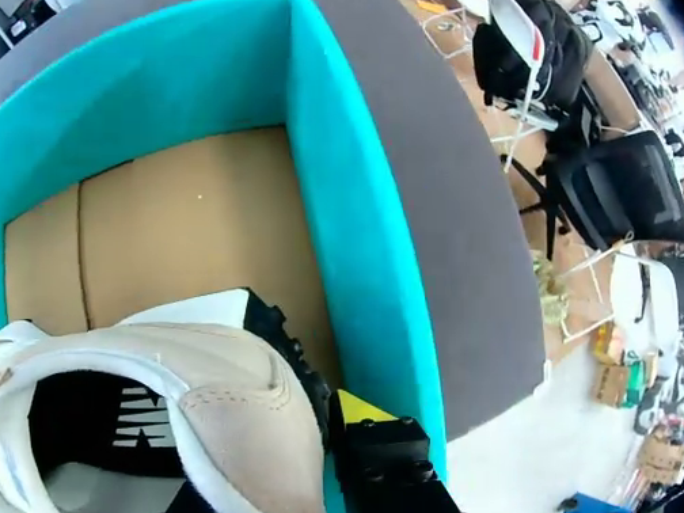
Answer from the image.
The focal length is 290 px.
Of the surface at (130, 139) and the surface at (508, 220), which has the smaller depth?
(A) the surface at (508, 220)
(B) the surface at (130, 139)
B
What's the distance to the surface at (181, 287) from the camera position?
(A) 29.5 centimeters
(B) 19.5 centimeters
B
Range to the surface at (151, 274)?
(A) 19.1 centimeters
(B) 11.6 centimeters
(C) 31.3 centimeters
A
